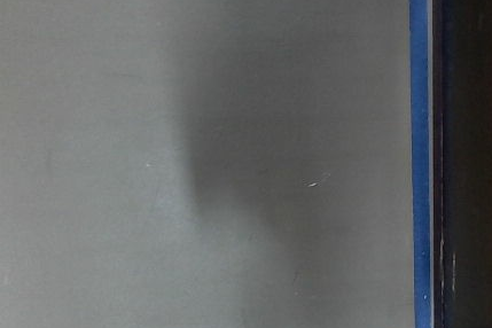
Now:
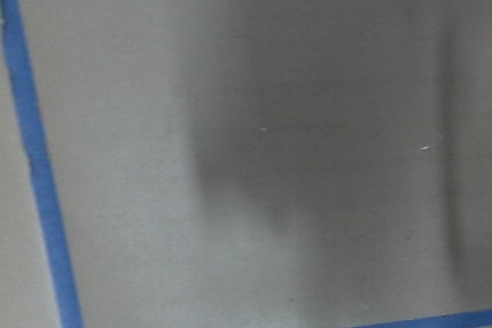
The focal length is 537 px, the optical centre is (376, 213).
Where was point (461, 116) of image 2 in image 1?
[350, 156]
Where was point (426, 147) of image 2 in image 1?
[315, 184]
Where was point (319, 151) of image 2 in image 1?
[208, 187]
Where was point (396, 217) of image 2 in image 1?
[286, 251]
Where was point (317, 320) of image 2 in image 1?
out of view
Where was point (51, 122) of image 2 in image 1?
out of view
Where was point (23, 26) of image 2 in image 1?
out of view
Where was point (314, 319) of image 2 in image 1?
out of view
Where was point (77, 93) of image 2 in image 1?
out of view
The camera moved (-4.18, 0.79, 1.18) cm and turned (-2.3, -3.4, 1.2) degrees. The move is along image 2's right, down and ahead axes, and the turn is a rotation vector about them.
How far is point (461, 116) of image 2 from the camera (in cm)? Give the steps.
Match in image 1: (350, 156)
Lens distortion: small
Without the rotation = (350, 156) rotated by (2.3, 3.4, -1.2) degrees = (380, 134)
Disparity in x = 380 − 461 = -81 px
Pixels from centre = 380 − 376 = 4 px
Depth = (focal length × move right − pixels from centre × move ahead) / disparity = (537 × (-4.18) − 4 × 1.18) / (-81) = (-2244.66 − 4.72) / (-81) = -2249.38 / (-81) = 27.8 cm
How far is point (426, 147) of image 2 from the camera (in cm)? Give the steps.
Match in image 1: (315, 184)
Lens distortion: small
Without the rotation = (315, 184) rotated by (2.3, 3.4, -1.2) degrees = (346, 163)
Disparity in x = 346 − 426 = -80 px
Pixels from centre = 346 − 376 = -30 px
Depth = (focal length × move right − pixels from centre × move ahead) / disparity = (537 × (-4.18) − (-30) × 1.18) / (-80) = (-2244.66 − (-35.4)) / (-80) = -2209.26 / (-80) = 27.6 cm
